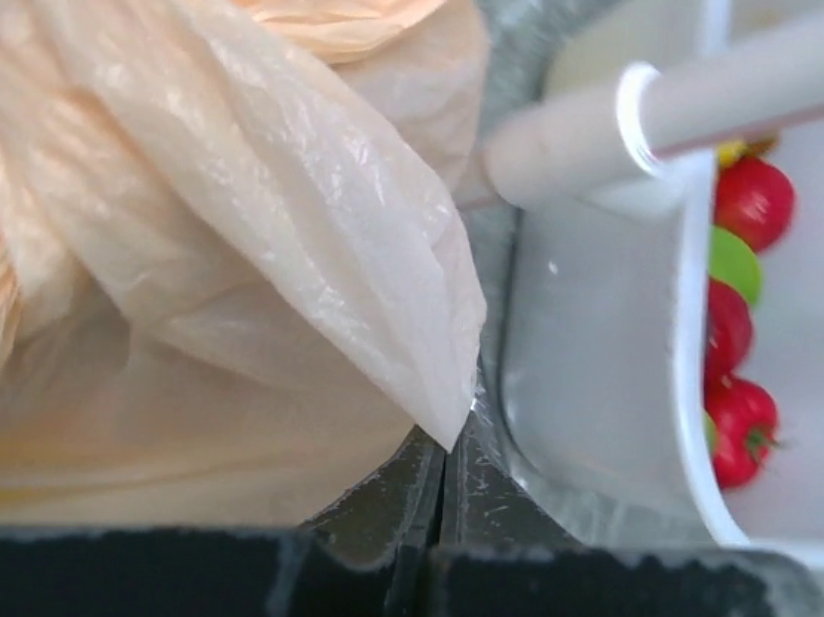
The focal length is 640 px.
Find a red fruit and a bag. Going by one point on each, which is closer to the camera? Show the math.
Red fruit: at (756, 199), depth ≈ 46.5 cm
Bag: at (169, 310), depth ≈ 13.5 cm
Compare the depths: 13.5 < 46.5
Answer: bag
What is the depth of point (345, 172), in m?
0.109
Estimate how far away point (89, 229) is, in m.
0.121
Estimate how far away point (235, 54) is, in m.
0.106
